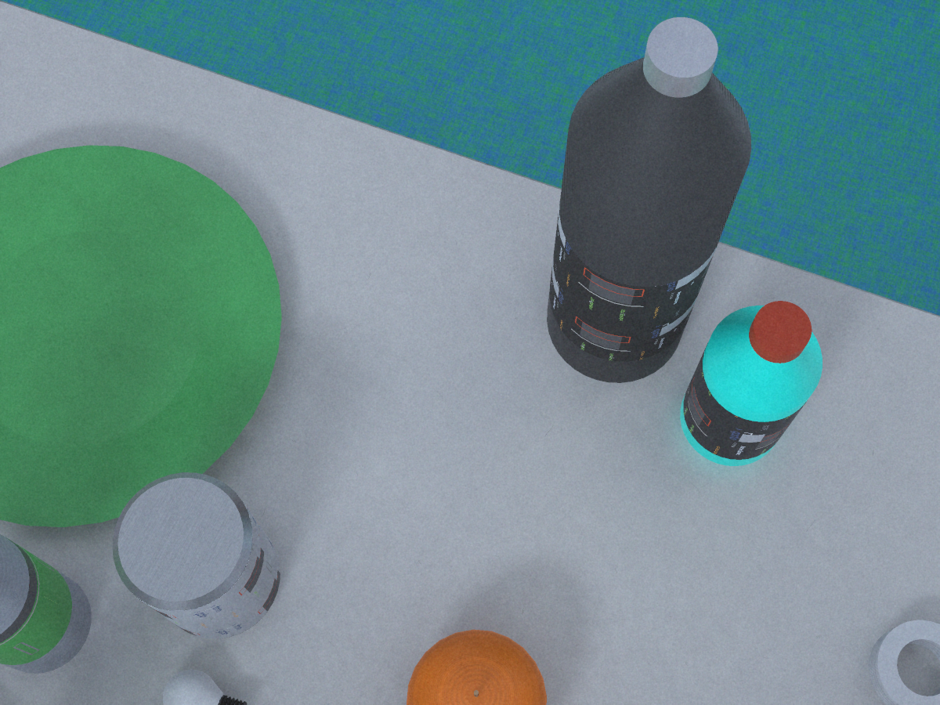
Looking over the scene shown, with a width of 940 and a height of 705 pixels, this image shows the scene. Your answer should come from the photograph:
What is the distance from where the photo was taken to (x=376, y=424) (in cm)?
83.1

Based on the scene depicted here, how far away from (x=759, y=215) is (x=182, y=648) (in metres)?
1.005

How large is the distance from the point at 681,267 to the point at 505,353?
19.4cm

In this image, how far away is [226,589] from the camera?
2.262ft

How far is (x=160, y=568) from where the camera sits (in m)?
0.690

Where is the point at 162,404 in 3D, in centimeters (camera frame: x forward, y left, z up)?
(83.3, 19.3, -3.3)

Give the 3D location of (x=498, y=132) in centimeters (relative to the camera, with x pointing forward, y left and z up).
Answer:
(162.1, -3.5, 26.9)

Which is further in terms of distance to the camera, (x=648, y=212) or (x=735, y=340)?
(x=735, y=340)

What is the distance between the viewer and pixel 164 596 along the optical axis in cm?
68.5

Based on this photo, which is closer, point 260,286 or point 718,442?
point 718,442

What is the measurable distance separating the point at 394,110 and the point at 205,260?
0.812m

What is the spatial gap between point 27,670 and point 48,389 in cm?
17.5

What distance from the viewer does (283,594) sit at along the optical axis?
79.5 centimetres

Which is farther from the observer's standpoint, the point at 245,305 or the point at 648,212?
the point at 245,305

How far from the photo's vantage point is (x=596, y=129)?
0.615 m

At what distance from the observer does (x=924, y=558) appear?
0.798 m

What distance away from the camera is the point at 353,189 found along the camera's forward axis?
0.889 meters
